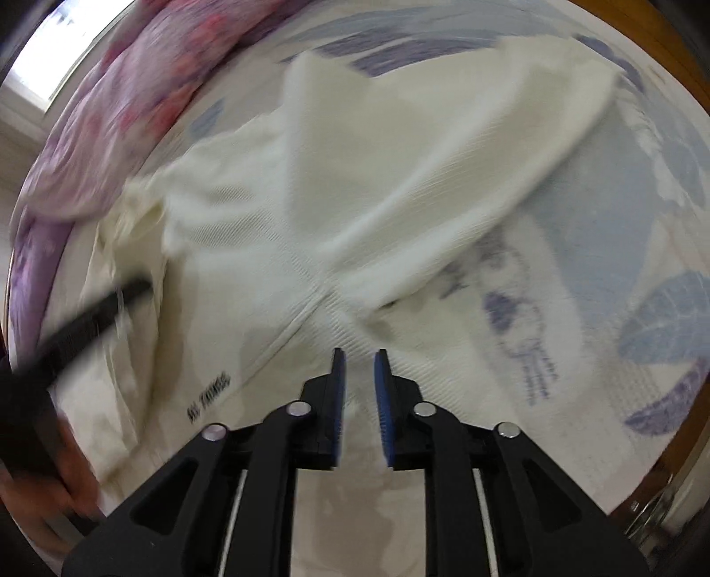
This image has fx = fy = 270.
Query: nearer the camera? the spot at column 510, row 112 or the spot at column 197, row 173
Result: The spot at column 510, row 112
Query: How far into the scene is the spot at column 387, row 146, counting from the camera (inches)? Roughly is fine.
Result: Approximately 8 inches
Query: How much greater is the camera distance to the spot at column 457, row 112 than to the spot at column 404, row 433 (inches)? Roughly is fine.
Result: Approximately 5 inches
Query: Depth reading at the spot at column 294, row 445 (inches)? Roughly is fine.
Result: Approximately 3 inches
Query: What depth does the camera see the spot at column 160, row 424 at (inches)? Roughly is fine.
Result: Approximately 8 inches
